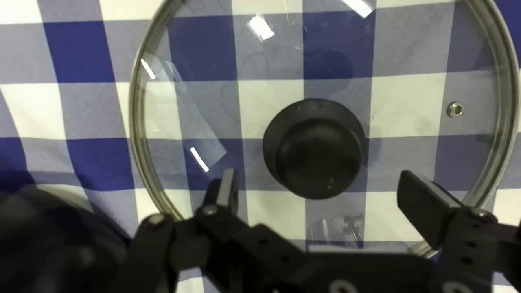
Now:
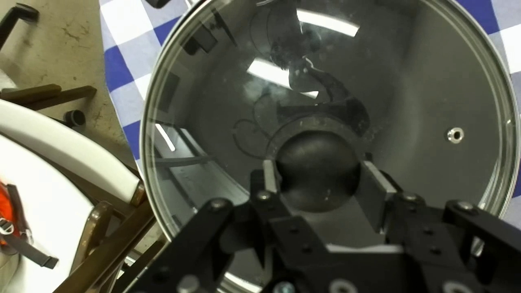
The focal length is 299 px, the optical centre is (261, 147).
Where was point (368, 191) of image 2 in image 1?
on the gripper
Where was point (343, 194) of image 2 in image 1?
moved
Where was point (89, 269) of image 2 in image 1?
out of view
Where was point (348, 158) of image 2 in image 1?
moved
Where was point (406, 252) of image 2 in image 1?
on the gripper
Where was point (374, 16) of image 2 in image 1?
out of view
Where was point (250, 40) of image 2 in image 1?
out of view
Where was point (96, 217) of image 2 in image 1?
out of view
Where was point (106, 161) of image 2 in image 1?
out of view
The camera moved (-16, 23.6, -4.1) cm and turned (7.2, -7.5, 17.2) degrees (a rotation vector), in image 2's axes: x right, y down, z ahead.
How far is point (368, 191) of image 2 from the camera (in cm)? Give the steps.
Same point in image 1: it moves with the camera, so can't triangulate
Depth ≈ 14.8 cm
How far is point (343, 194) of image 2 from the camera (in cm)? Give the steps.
Same point in image 1: it moved, so can't triangulate
Depth ≈ 16.0 cm
